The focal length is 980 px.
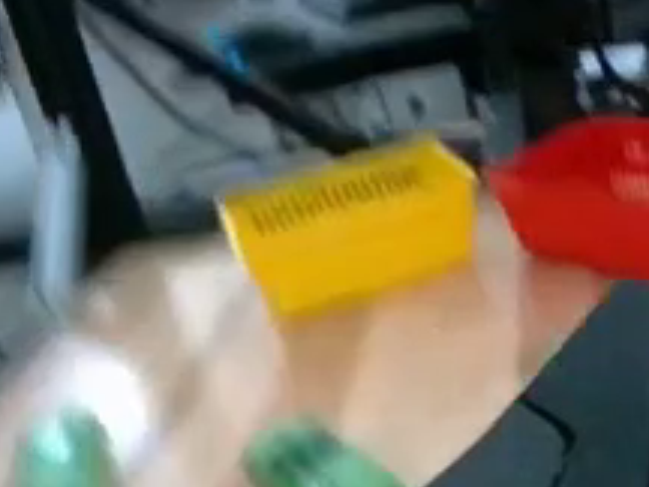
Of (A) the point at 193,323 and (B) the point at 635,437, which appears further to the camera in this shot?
(A) the point at 193,323

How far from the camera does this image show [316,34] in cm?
110.6

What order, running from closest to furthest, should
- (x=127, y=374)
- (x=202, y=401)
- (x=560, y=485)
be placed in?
(x=560, y=485) < (x=202, y=401) < (x=127, y=374)

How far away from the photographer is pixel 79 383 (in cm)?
63.0

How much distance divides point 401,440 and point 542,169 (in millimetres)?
233

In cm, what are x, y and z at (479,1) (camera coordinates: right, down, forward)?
(11.3, -17.8, 70.2)

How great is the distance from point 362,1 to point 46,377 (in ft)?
2.193

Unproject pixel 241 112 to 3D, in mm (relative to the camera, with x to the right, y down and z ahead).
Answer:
(-60, -103, 791)

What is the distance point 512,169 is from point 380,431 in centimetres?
20.7

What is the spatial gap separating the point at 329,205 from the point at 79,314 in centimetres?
19.1

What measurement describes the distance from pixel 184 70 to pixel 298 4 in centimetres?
51.0

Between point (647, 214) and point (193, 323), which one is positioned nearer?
point (647, 214)

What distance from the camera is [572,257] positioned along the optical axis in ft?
1.885

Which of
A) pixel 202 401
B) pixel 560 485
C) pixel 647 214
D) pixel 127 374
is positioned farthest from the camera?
pixel 127 374

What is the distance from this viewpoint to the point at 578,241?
1.848 ft

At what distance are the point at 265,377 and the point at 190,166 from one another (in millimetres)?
345

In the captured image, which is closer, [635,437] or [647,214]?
[635,437]

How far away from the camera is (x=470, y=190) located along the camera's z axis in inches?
23.66

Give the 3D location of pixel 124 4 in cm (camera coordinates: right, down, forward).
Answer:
(-14.3, -17.8, 76.2)

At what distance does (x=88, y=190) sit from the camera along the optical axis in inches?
31.38

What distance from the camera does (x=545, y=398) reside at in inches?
2.91

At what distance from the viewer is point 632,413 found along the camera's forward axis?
70mm

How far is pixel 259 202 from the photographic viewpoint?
0.665 metres
